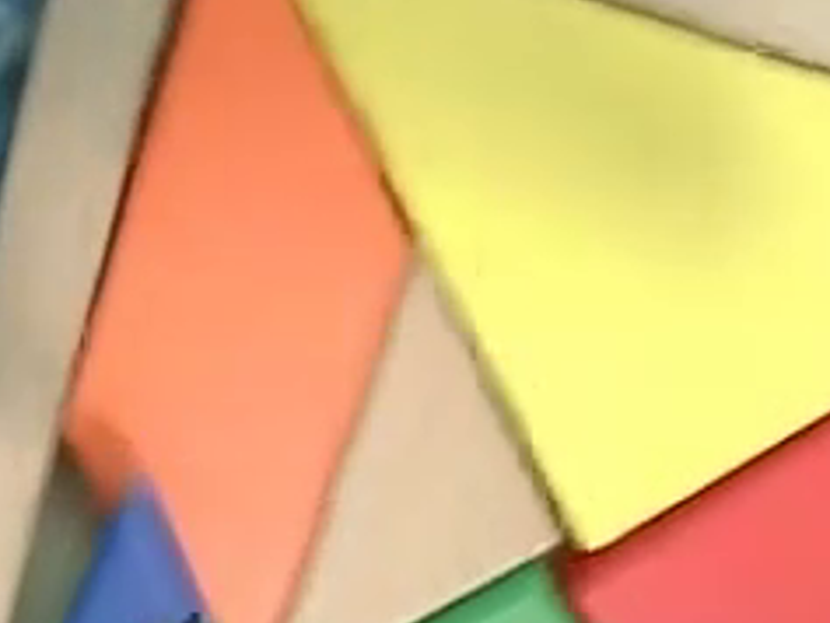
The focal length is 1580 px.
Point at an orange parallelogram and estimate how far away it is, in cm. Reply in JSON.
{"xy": [236, 306], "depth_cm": 14.6}
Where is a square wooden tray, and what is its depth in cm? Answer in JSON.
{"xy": [54, 197], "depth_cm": 14.1}
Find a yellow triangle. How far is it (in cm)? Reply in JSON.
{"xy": [674, 271], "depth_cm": 15.1}
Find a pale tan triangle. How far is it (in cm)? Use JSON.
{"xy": [422, 498], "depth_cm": 15.4}
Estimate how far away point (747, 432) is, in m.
0.16
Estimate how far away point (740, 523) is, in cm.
15.9
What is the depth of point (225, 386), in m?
0.15
